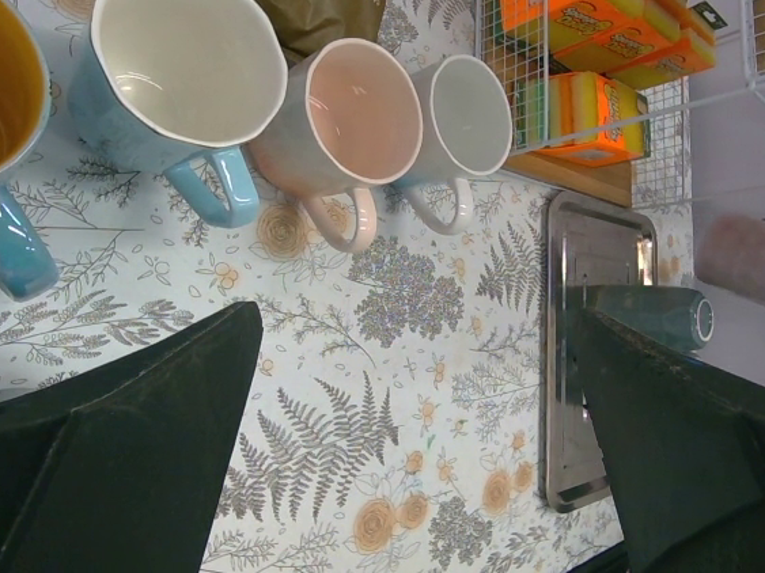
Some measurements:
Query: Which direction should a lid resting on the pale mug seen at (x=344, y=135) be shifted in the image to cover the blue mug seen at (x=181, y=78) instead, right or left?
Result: left
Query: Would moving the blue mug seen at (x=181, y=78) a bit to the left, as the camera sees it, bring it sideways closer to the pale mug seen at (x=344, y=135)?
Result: no
